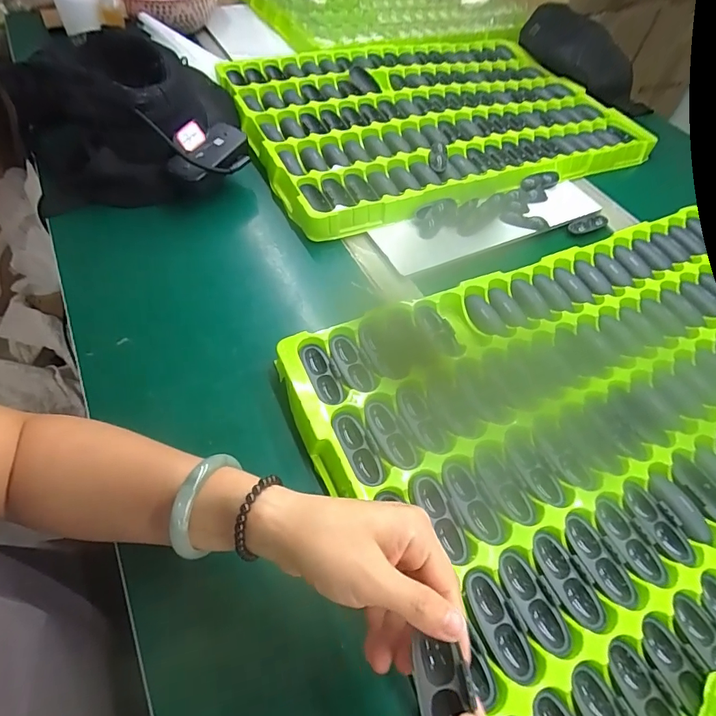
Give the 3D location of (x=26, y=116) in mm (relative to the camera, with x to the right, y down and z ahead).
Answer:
(-398, -289, 519)

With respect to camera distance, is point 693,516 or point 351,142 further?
point 351,142

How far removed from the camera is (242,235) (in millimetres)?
521

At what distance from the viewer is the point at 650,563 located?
323mm

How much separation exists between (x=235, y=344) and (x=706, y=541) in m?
0.428

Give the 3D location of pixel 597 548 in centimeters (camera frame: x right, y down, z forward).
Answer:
(18.0, 14.3, 32.5)

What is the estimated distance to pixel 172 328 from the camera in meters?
0.435

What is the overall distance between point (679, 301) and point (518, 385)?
0.807ft

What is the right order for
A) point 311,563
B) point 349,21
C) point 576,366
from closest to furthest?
1. point 311,563
2. point 576,366
3. point 349,21

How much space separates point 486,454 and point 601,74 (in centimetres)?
72.8

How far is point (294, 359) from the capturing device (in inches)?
15.05

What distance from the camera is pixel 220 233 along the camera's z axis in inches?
20.44

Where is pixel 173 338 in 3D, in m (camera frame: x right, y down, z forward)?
(-0.182, -0.020, 0.427)

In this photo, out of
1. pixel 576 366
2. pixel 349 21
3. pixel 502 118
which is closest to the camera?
pixel 576 366

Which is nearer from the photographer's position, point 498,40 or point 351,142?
point 351,142

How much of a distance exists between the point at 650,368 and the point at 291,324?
360mm

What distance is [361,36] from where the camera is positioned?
29.58 inches

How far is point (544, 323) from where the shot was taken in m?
0.443

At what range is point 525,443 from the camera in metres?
0.365

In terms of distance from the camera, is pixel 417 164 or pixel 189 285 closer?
pixel 189 285

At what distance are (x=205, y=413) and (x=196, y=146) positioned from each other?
1.110 feet

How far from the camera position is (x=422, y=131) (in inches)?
24.39

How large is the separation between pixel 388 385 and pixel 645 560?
23.5cm
